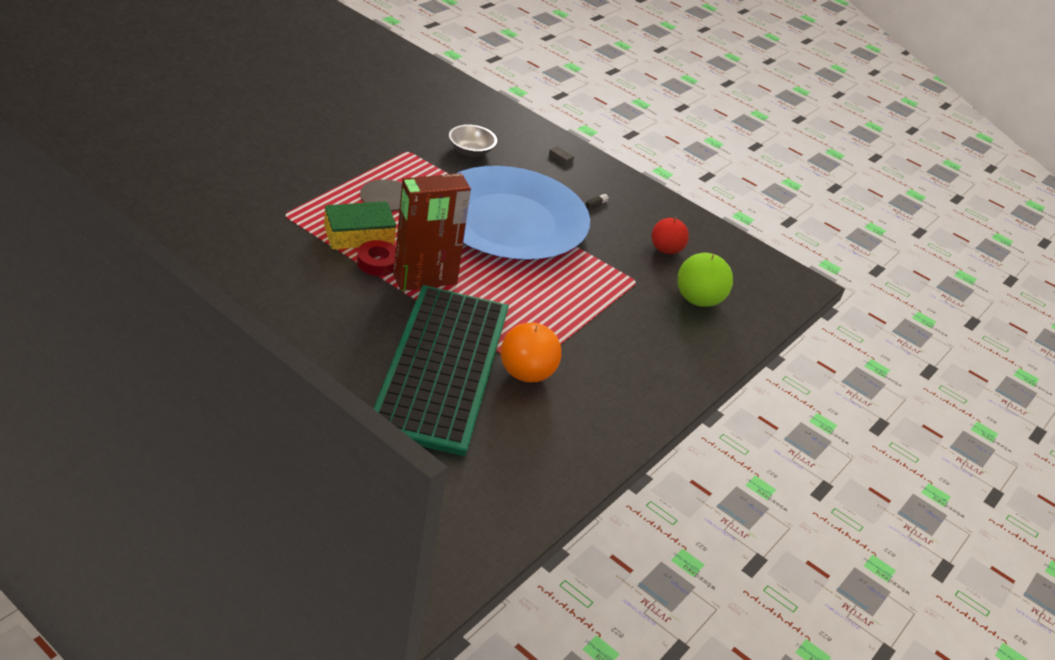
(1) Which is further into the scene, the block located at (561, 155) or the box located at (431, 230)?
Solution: block
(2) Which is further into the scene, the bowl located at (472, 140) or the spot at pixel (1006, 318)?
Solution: spot at pixel (1006, 318)
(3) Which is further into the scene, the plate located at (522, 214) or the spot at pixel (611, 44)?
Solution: spot at pixel (611, 44)
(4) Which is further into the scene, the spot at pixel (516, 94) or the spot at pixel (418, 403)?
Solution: spot at pixel (516, 94)
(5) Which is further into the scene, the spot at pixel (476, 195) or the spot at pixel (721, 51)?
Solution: spot at pixel (721, 51)
